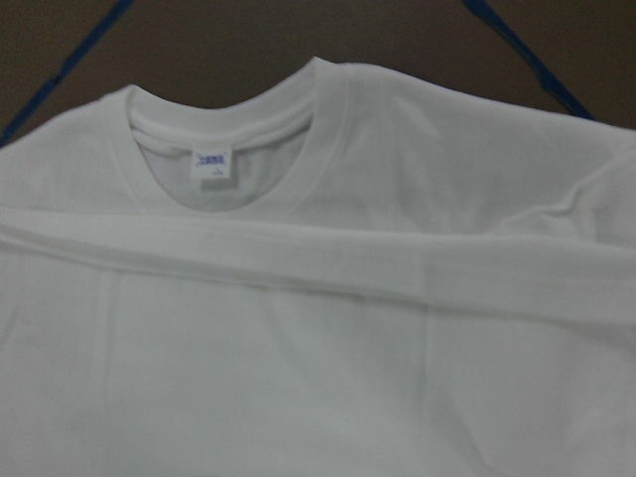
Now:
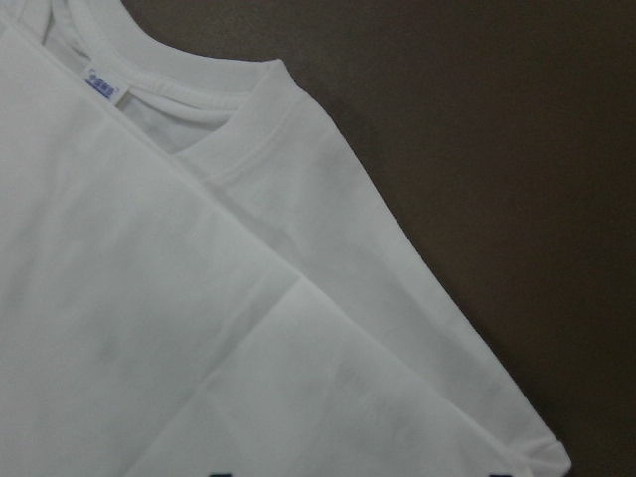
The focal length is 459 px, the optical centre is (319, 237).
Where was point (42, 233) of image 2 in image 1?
[76, 211]
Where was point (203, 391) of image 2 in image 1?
[159, 331]
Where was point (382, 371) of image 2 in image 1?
[257, 344]
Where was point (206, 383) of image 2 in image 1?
[161, 327]
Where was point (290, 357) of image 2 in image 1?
[209, 324]
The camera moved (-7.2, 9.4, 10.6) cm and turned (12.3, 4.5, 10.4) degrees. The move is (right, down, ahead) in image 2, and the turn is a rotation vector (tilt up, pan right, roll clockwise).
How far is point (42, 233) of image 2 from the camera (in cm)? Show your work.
Match in image 1: (76, 211)
Lens distortion: small
Without the rotation = (76, 211) rotated by (-12.3, -4.5, -10.4) degrees = (30, 362)
Shift in y = 362 - 233 = 129 px
Pixels from centre = 362 - 237 = 125 px
Depth = (focal length · move down - pixels from centre · move ahead) / shift = (459 · 9.4 - 125 · 10.6) / 129 = (4314.6 - 1325) / 129 = 2989.6 / 129 = 23.2 cm
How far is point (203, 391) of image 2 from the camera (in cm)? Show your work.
Match in image 1: (159, 331)
Lens distortion: small
Without the rotation = (159, 331) rotated by (-12.3, -4.5, -10.4) degrees = (134, 480)
Shift in y = 480 - 391 = 89 px
Pixels from centre = 480 - 237 = 243 px
Depth = (focal length · move down - pixels from centre · move ahead) / shift = (459 · 9.4 - 243 · 10.6) / 89 = (4314.6 - 2575.8) / 89 = 1738.8 / 89 = 19.5 cm
